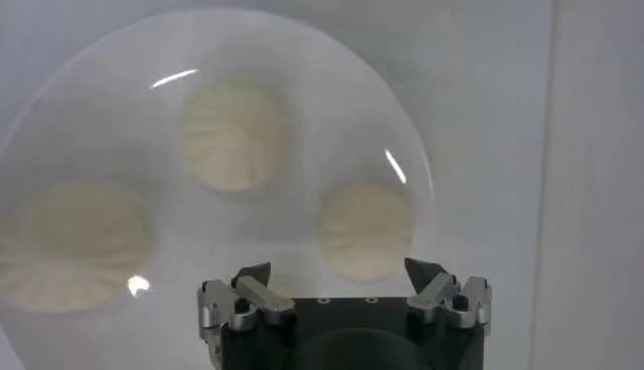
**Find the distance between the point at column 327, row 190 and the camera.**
0.282 metres

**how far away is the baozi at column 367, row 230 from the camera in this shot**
0.295 metres

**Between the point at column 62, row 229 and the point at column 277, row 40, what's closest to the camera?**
the point at column 62, row 229

